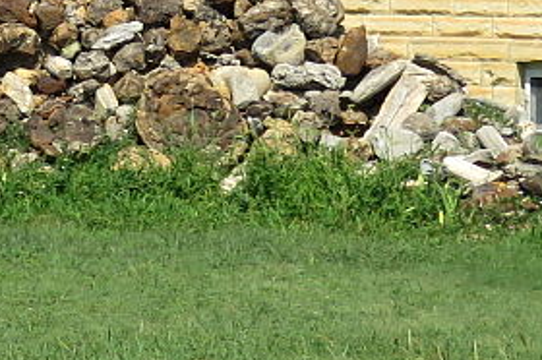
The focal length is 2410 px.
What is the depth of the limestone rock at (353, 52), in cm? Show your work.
Opposite edges: (357, 26), (348, 77)
Real size ≈ 38.0 cm
Apparent size = √((357 - 348)² + (77 - 26)²) = 52 px
Depth = focal length × real size / apparent size = 2410 × 38.0 / 52 = 1761.2 cm
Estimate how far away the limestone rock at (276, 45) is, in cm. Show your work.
Opposite edges: (252, 45), (306, 45)
Real size ≈ 39.8 cm
Apparent size = 306 - 252 = 54 px
Depth = focal length × real size / apparent size = 2410 × 39.8 / 54 = 1776.3 cm
